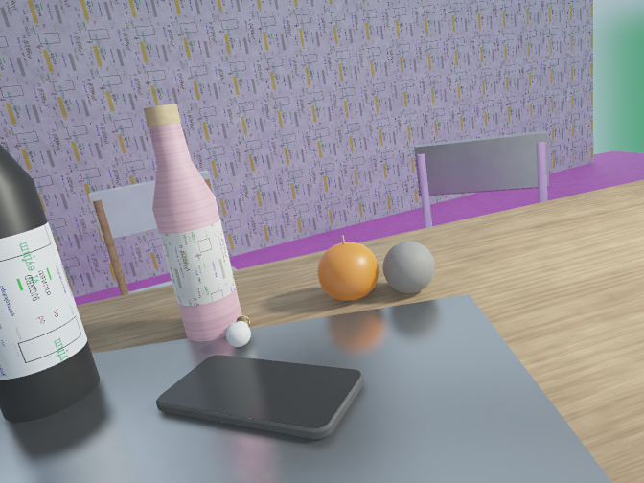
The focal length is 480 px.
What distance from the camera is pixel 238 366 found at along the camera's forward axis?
0.415 meters

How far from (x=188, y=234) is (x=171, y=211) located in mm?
26

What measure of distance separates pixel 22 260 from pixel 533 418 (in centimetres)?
38.8

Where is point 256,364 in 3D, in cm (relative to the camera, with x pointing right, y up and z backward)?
(-5.5, -10.5, -41.2)

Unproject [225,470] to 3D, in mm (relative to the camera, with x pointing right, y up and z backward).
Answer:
(-60, -145, -307)

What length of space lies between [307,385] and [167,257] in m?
0.204

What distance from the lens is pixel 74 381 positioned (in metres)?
0.419

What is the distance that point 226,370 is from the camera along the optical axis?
0.412 m

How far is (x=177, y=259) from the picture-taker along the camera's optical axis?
471mm

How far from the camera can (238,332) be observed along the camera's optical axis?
0.457m

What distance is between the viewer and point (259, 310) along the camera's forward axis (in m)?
0.548

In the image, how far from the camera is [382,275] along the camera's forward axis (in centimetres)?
58.7

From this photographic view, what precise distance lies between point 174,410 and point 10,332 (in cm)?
14.2

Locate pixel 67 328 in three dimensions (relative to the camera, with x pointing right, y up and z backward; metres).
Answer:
(-0.212, -0.073, -0.416)

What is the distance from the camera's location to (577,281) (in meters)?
0.477

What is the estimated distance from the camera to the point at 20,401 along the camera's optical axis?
0.401 meters

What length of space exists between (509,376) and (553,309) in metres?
0.120

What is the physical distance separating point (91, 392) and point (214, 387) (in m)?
0.125
